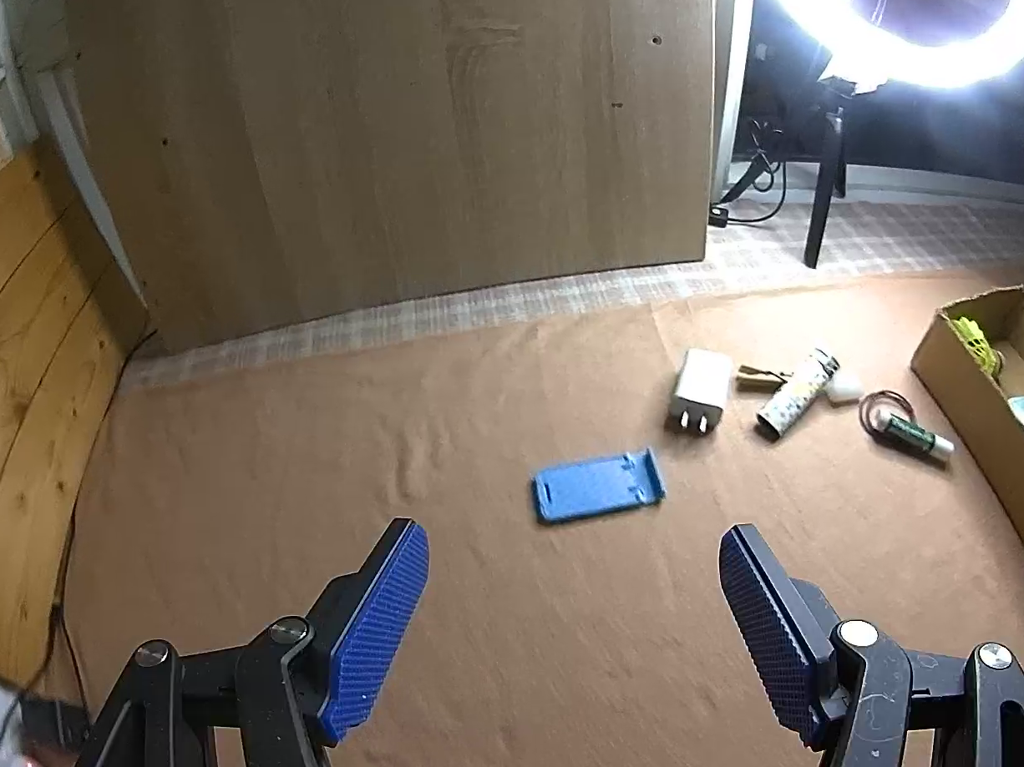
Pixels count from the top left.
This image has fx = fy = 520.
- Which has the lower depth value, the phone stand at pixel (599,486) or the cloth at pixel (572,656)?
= cloth
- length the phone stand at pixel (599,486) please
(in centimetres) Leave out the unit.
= 8.2
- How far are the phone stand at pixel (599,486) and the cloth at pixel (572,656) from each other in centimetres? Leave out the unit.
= 10.7
